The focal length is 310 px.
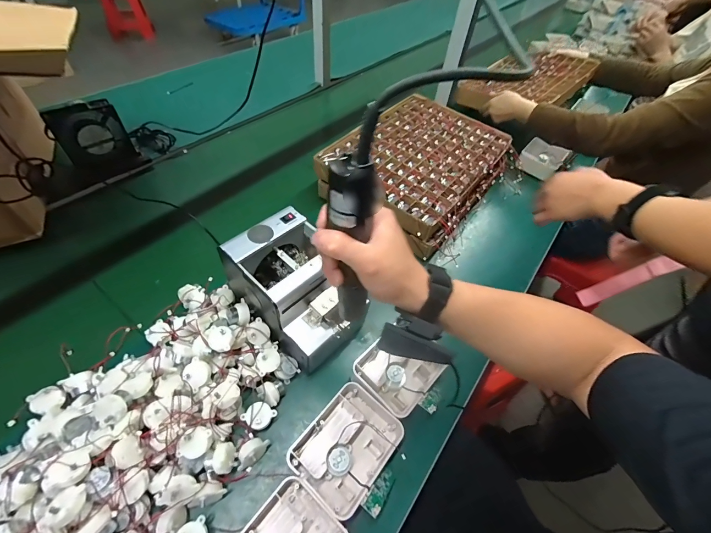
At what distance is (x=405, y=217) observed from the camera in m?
0.579

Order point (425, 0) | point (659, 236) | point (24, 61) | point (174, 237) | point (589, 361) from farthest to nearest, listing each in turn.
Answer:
point (425, 0) > point (174, 237) > point (24, 61) > point (659, 236) > point (589, 361)

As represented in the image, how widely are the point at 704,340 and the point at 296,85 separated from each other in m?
1.212

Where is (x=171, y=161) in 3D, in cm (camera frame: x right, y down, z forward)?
(-46.6, -26.5, 79.4)

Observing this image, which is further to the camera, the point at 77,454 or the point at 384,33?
the point at 384,33

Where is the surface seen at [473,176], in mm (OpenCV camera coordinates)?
(252, -192, 670)

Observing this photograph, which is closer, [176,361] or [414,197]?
[176,361]

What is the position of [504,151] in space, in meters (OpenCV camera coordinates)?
(0.349, -0.269, 0.735)

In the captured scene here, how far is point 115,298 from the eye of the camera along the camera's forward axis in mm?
533

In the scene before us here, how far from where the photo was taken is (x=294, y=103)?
0.990 meters

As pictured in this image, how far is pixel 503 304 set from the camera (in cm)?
32.3

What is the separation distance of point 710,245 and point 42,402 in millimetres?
777

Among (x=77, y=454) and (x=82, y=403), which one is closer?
(x=77, y=454)

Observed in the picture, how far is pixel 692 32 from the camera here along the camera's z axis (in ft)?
4.382

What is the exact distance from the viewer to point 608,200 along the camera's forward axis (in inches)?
16.66

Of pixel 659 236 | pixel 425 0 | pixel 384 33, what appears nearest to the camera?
pixel 659 236

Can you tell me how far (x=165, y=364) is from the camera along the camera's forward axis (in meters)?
0.404

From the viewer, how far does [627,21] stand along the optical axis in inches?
64.69

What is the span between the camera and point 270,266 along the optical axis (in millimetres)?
468

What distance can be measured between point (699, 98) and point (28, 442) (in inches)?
48.06

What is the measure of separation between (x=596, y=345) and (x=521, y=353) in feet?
0.221

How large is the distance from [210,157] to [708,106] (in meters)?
1.148

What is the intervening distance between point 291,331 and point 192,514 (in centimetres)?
23.4
